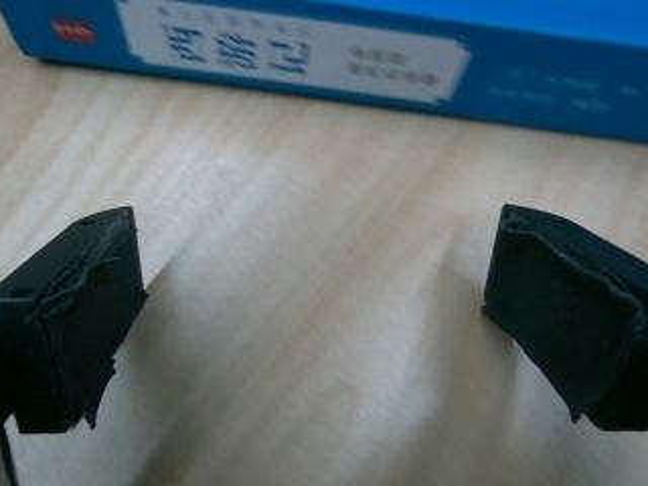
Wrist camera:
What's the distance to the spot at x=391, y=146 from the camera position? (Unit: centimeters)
11.9 cm
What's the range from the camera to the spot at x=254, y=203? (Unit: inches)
4.3 in
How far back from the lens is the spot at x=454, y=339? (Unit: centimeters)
9.9 cm
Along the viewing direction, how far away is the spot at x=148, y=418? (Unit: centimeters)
8.7 cm
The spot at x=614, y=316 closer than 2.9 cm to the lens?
no
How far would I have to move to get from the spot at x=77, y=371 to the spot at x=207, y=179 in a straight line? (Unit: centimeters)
5.9 cm
